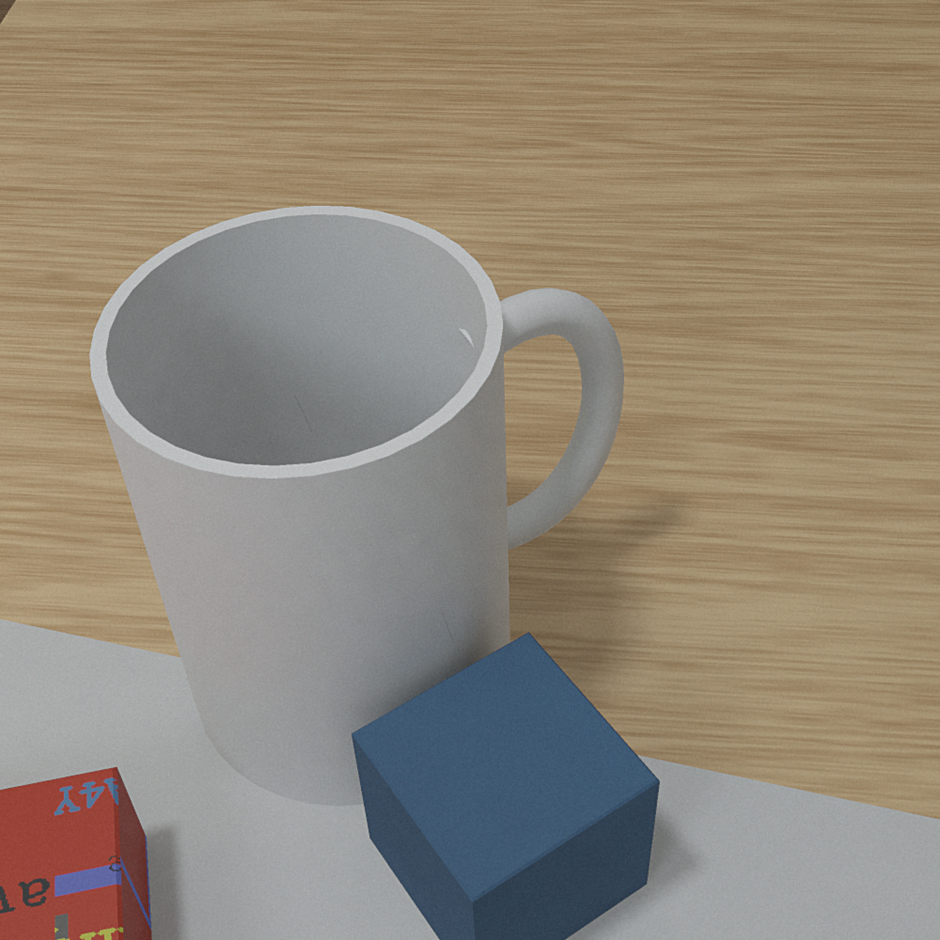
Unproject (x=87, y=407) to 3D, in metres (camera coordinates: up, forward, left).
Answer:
(0.019, 0.410, 0.114)

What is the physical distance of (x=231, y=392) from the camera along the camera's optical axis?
12.33 inches

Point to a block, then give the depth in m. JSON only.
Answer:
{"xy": [507, 801], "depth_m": 0.265}

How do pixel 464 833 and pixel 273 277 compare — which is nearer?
pixel 464 833

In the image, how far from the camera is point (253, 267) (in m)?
0.294

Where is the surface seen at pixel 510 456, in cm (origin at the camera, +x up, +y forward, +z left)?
(0.4, 39.0, -1.2)

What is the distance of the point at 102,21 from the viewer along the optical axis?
57.1cm

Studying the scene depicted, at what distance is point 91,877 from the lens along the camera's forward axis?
10.65 inches

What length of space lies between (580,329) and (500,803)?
101mm

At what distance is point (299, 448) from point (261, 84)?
247 millimetres

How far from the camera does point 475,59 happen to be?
53.9cm

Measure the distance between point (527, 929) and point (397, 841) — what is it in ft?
0.105

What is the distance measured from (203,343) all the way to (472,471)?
0.075 metres

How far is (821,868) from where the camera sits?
0.301 meters

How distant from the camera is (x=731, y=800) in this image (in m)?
0.313

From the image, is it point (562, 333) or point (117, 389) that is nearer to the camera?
point (117, 389)

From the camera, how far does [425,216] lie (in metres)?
0.470

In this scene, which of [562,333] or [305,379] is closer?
[562,333]
